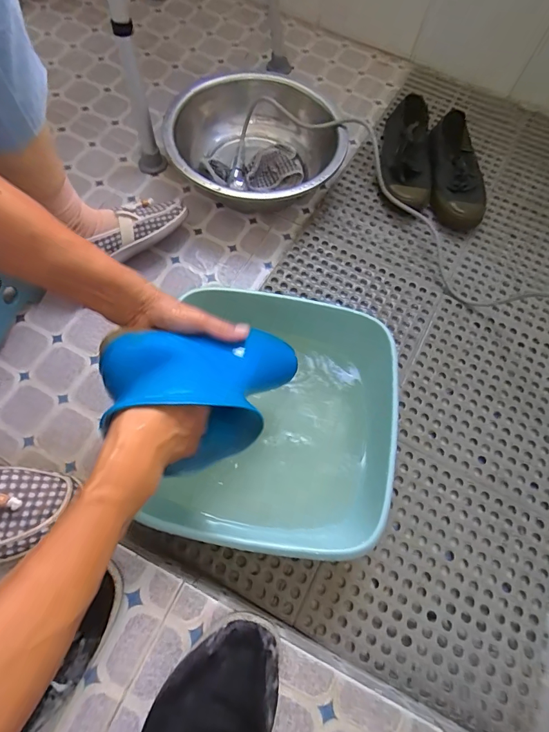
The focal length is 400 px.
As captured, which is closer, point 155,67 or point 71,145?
point 71,145

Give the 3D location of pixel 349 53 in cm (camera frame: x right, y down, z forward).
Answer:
(19.0, -79.1, 101.7)

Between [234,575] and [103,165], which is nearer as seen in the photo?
[234,575]

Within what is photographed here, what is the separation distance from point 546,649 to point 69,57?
1489 millimetres

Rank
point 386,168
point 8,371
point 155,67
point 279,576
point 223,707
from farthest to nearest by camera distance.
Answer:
point 155,67 > point 386,168 > point 8,371 > point 279,576 > point 223,707

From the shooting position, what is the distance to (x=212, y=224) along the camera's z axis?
771 millimetres

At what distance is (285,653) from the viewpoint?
418 millimetres

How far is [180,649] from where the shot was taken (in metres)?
0.412

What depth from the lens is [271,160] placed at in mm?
797

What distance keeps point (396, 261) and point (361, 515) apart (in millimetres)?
465

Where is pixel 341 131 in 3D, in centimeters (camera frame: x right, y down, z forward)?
(12.6, -44.1, 75.4)

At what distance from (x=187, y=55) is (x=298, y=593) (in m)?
1.201

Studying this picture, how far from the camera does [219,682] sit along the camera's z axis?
380 mm

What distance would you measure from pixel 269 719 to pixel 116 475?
287mm

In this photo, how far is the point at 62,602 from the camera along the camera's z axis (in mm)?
250

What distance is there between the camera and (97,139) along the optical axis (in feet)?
2.789

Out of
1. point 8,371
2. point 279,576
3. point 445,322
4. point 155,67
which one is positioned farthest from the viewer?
point 155,67

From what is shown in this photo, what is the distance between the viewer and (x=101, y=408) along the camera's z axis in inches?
24.35

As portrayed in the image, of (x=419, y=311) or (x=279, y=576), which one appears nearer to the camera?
(x=279, y=576)

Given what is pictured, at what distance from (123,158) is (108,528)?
793 mm

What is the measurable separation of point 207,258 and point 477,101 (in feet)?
2.612

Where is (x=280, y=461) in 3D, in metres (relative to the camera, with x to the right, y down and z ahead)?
(0.008, 0.129, 0.545)

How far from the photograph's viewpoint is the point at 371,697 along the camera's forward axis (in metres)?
0.411
